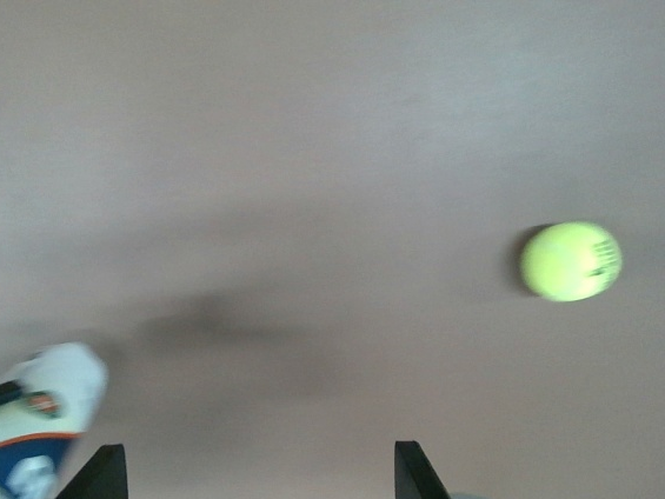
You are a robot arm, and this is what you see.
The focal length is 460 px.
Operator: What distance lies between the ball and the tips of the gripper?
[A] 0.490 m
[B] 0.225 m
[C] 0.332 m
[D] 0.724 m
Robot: C
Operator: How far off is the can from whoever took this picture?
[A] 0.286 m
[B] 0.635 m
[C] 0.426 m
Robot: A
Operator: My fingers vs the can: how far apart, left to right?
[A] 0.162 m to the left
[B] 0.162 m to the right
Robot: A
